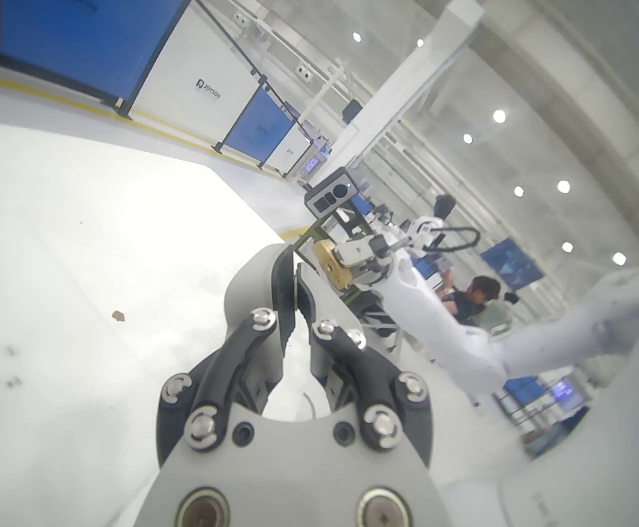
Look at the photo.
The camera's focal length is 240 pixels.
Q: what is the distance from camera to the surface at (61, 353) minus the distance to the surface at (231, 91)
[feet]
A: -9
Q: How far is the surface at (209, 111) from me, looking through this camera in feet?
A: 9
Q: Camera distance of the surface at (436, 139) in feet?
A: 14
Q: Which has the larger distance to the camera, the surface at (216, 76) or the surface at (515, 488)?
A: surface at (216, 76)
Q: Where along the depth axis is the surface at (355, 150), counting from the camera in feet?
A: 12
